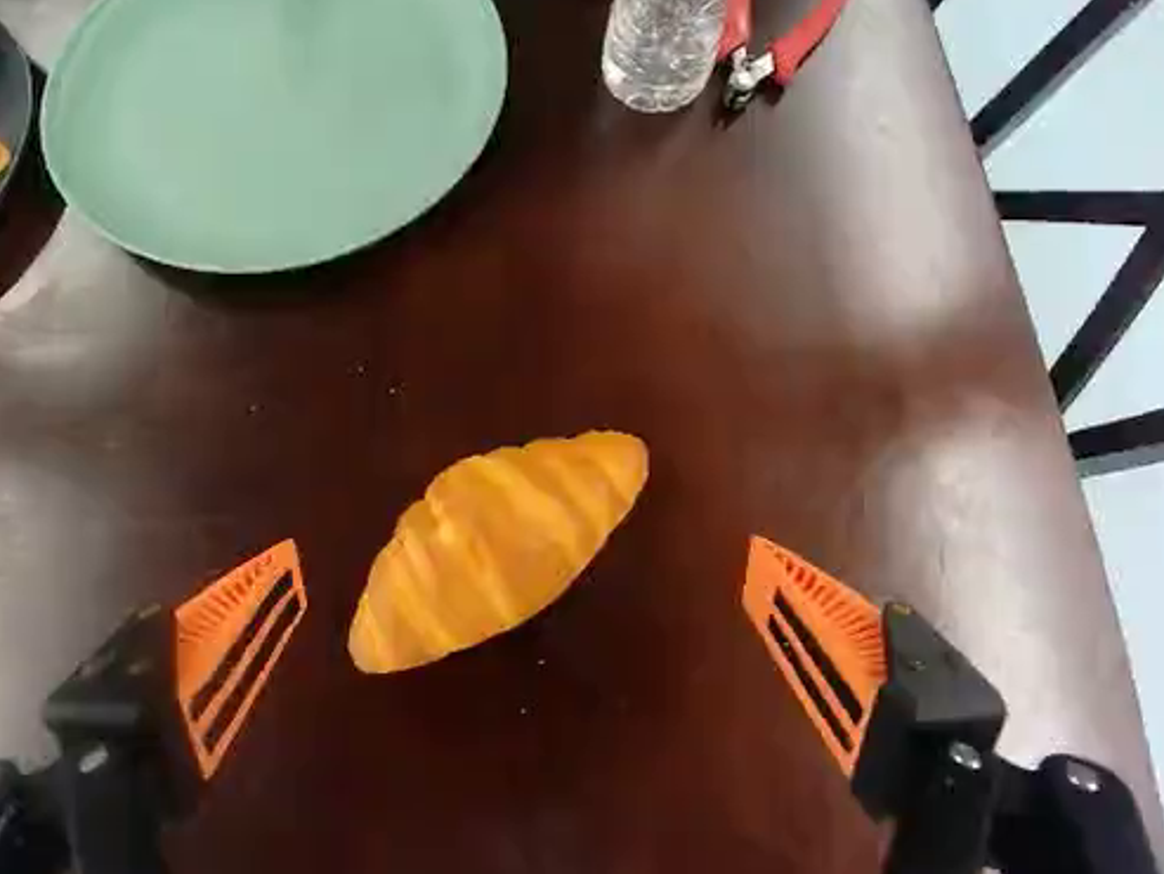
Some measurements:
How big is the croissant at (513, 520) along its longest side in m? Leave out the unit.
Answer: 0.126
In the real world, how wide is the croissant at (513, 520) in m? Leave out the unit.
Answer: 0.063
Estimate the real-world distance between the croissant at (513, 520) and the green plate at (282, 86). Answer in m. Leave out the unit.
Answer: 0.284
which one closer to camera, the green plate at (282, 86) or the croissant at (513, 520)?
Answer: croissant
